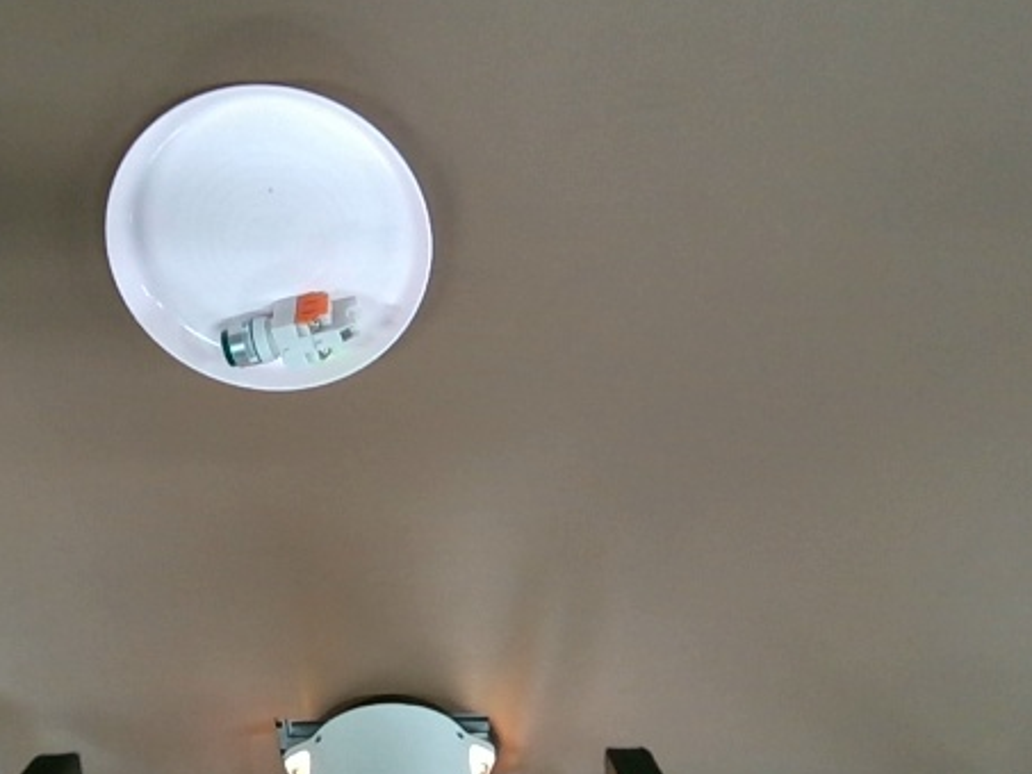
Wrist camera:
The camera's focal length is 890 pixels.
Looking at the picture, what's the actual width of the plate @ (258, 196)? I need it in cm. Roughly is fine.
19
